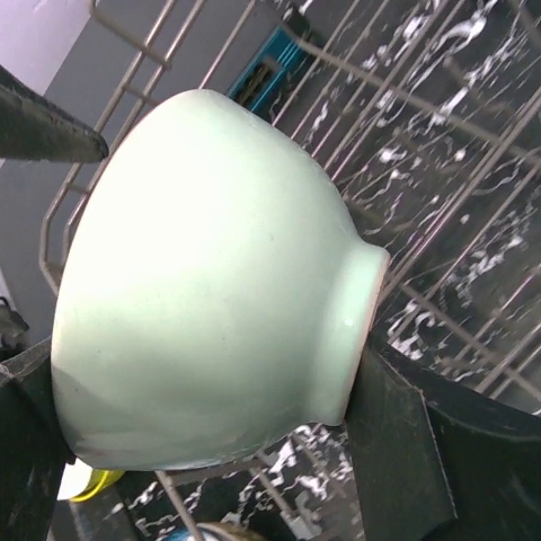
Before I do anything, I need to know how wide the mint bowl is. -> About 2.8in.
